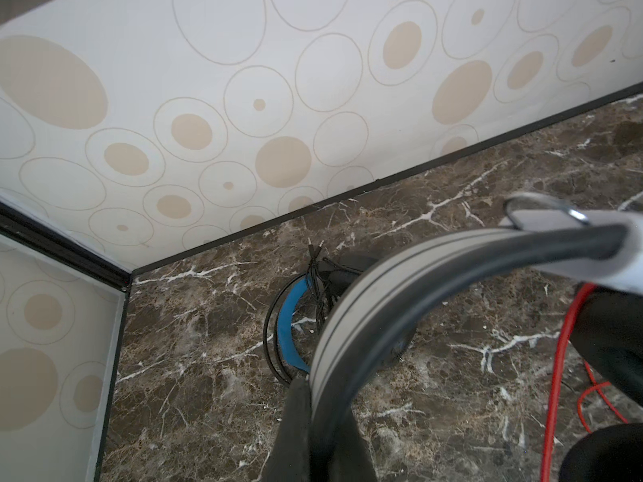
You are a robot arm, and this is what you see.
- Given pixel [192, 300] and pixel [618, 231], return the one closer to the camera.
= pixel [618, 231]
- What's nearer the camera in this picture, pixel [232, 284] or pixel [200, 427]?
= pixel [200, 427]
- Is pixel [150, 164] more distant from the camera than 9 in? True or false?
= true
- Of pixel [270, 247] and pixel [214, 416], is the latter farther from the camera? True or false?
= false
